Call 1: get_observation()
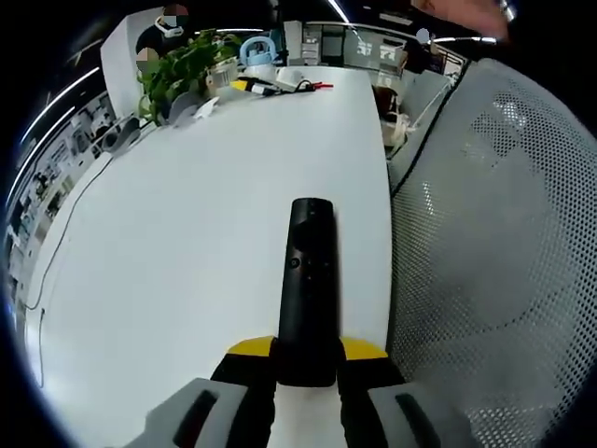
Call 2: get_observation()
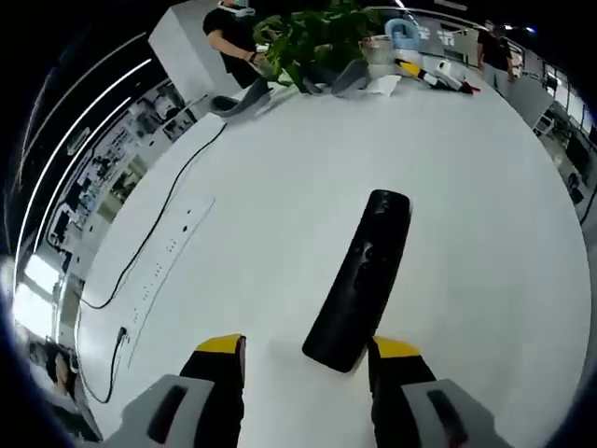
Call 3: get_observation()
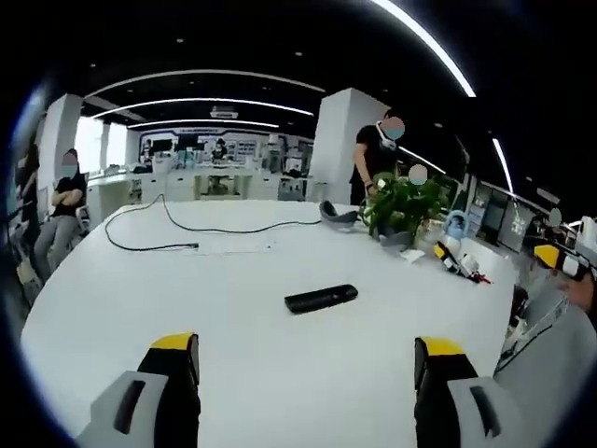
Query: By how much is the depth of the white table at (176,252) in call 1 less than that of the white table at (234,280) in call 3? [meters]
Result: 0.213 meters.
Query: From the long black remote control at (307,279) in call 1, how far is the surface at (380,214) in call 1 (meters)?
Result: 0.104 meters.
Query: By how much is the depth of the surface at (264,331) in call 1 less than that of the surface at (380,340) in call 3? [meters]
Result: 0.152 meters.
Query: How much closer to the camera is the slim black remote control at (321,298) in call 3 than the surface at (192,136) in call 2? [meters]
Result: 0.190 meters.
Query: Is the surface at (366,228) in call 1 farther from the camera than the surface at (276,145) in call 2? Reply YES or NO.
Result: NO.
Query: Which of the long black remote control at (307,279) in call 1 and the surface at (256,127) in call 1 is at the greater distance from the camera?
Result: The surface at (256,127) in call 1.
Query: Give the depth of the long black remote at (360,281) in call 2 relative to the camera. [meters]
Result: 0.131 meters.
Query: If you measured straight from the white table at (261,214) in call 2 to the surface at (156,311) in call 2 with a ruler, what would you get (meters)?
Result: 0.187 meters.
